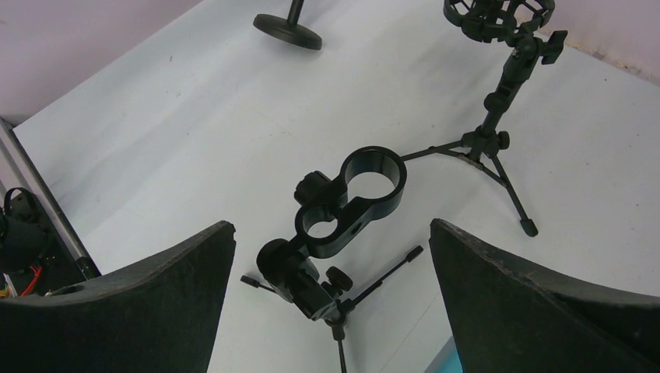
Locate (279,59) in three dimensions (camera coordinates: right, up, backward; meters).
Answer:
(-0.089, 0.216, -0.562)

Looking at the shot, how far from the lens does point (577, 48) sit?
1.693ft

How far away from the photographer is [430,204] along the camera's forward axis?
420 millimetres

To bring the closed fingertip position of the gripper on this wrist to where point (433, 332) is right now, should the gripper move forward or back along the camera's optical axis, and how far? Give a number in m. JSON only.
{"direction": "forward", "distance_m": 0.209}

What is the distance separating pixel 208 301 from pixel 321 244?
48 millimetres

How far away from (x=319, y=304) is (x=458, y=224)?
0.320 m

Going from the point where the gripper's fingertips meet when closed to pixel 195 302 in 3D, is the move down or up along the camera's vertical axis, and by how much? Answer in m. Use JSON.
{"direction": "down", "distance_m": 0.020}

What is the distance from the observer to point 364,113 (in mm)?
493

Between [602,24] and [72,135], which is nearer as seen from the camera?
[602,24]

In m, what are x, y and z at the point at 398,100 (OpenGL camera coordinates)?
(0.098, 0.129, -0.496)

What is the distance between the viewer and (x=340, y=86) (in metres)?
0.521

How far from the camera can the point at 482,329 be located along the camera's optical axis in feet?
0.323

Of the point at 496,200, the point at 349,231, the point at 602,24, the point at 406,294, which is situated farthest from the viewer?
the point at 602,24

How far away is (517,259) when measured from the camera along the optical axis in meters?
0.097

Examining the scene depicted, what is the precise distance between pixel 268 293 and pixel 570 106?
0.472 meters

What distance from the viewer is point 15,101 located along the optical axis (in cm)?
59.8

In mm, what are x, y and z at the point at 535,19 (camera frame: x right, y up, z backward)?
(177, 147, -290)

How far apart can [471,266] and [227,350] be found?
0.351m

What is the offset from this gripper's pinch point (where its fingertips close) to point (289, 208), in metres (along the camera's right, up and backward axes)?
(-0.056, -0.010, -0.292)

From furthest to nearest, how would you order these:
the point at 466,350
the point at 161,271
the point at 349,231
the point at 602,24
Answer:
the point at 602,24
the point at 349,231
the point at 466,350
the point at 161,271

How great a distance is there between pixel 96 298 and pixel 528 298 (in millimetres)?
92

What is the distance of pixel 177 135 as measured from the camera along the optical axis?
0.517 m

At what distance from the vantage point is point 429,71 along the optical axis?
51.4 centimetres

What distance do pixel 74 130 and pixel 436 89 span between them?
1.922ft

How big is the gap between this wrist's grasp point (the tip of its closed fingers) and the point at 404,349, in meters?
0.268

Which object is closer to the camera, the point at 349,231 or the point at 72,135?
the point at 349,231

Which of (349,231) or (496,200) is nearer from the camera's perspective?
(349,231)
